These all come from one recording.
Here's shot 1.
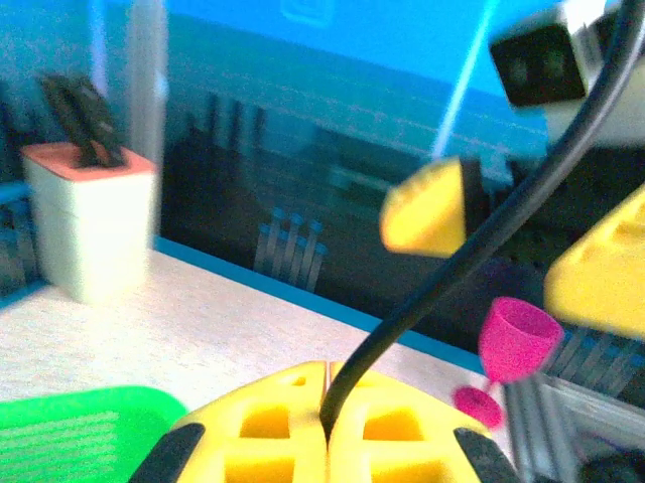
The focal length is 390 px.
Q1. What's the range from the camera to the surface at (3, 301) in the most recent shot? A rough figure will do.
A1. 22 inches.

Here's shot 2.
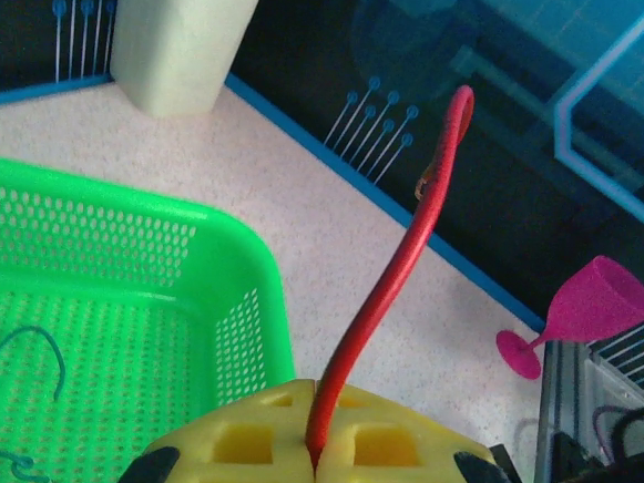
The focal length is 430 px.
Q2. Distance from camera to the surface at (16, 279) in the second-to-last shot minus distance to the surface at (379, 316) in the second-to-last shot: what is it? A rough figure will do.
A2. -6 inches.

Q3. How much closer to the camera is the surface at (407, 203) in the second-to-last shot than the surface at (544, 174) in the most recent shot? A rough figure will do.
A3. 16 inches.

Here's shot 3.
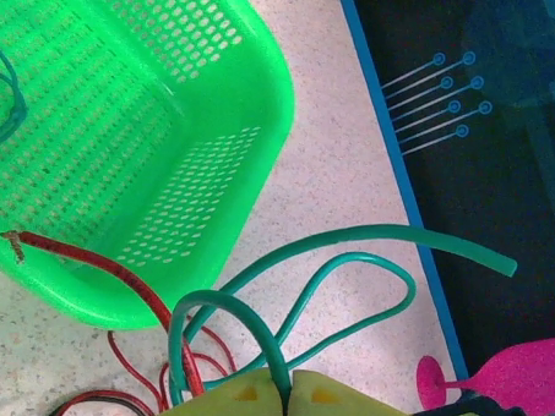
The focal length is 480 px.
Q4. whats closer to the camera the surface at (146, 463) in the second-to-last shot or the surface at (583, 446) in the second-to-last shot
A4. The surface at (146, 463) in the second-to-last shot.

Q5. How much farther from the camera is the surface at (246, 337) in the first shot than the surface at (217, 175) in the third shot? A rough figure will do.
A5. 10 inches.

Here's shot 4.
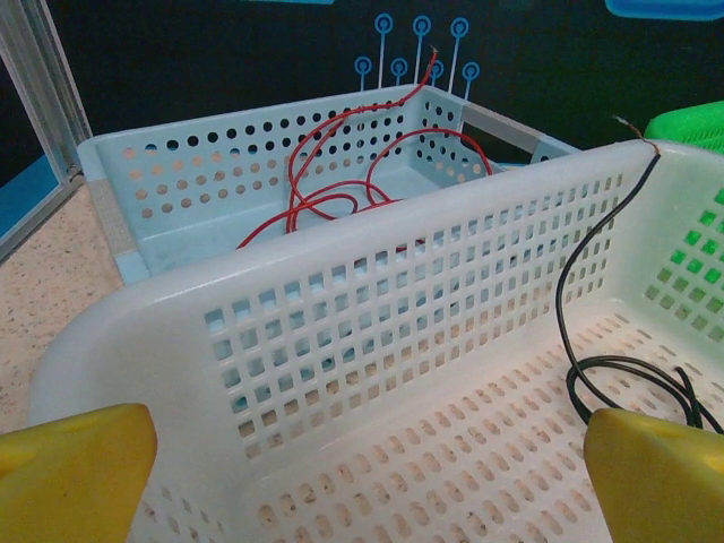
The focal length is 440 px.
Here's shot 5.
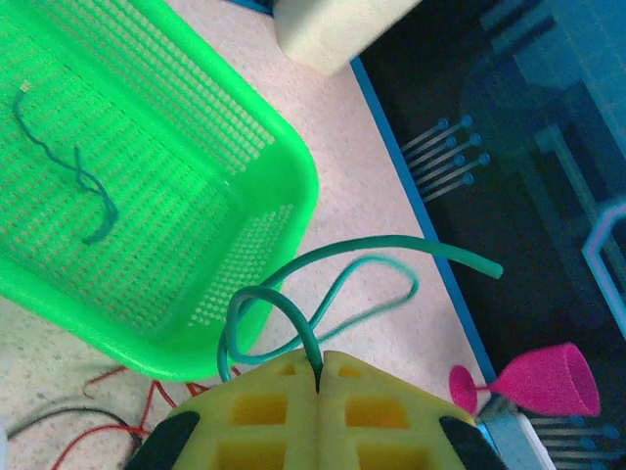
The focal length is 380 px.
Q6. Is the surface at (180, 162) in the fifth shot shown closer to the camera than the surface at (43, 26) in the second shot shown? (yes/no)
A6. Yes.

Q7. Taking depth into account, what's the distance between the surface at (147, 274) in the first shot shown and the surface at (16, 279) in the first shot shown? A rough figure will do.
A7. 7 inches.

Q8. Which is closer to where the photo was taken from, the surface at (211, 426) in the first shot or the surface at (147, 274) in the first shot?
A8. The surface at (211, 426) in the first shot.

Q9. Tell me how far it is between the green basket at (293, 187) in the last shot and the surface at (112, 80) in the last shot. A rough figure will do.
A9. 8 inches.

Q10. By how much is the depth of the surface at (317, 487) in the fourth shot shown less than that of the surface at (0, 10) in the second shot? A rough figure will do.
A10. 9 inches.

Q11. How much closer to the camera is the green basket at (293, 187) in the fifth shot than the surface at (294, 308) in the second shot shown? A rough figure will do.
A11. 3 inches.

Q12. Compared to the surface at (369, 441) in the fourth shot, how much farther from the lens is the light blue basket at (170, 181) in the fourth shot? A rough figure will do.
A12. 4 inches.

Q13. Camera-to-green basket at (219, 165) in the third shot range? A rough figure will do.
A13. 13 inches.

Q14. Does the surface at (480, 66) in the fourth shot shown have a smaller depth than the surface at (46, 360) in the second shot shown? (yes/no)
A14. No.

